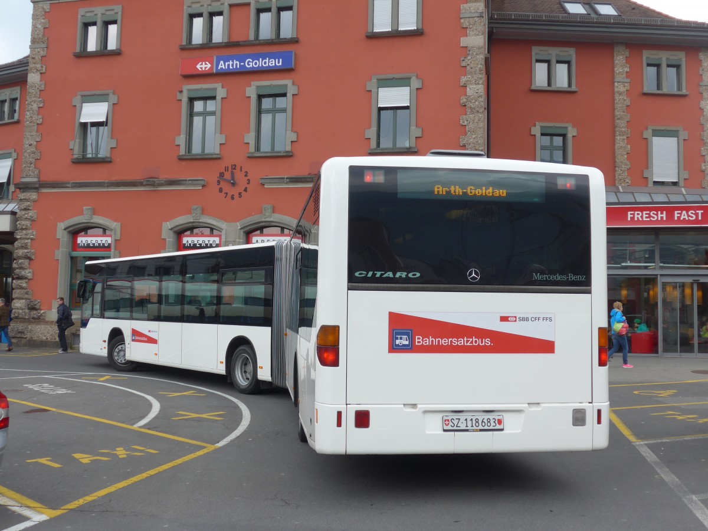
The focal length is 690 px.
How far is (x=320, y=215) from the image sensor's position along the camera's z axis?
577 cm

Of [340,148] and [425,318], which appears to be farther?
[340,148]

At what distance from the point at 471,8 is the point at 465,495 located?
58.1 ft

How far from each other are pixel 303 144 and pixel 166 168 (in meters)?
4.64

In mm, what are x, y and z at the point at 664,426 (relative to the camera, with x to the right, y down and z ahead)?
(4210, 2179, 9367)

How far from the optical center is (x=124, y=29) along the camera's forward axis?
23156 mm

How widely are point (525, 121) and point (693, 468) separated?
19.6 metres

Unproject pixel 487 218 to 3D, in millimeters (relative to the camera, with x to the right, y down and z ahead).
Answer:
(1117, -394, 5805)

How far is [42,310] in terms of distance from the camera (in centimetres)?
2330

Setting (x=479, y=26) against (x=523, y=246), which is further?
(x=479, y=26)

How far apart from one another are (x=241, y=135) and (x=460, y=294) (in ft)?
56.8

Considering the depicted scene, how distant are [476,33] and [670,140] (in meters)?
8.85

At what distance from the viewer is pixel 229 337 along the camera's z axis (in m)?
12.6

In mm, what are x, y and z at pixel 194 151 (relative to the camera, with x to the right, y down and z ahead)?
(-5170, -3698, 22391)

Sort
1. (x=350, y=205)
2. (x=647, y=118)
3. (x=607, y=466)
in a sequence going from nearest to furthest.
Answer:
(x=350, y=205) → (x=607, y=466) → (x=647, y=118)

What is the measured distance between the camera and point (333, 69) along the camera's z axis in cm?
2133

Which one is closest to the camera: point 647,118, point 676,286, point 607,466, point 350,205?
point 350,205

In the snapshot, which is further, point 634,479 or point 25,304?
point 25,304

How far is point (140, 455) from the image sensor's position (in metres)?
7.30

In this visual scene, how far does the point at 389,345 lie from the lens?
5.62 metres

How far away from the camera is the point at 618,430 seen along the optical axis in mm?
9000

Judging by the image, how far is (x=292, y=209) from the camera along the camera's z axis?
835 inches

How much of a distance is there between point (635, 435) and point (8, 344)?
19561 millimetres
